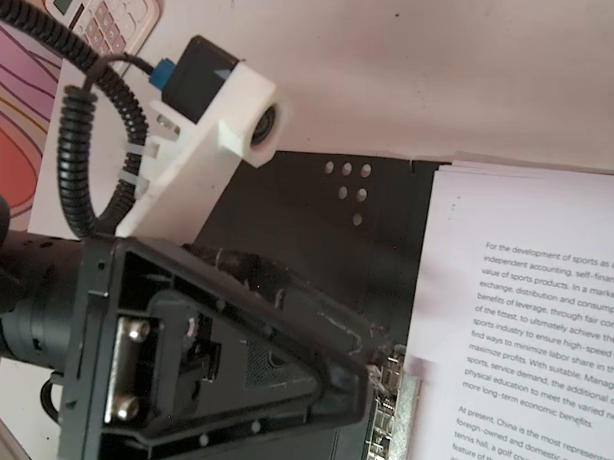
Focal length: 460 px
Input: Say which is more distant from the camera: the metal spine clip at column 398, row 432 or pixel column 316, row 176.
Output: pixel column 316, row 176
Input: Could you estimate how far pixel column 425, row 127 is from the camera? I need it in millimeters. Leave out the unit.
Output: 288
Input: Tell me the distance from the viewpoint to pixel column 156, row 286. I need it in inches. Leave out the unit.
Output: 5.7
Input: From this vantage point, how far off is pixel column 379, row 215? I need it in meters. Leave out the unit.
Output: 0.298
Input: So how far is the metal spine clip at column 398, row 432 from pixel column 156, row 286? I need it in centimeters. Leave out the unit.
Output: 18.9
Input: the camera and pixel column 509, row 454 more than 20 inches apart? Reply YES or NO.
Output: NO
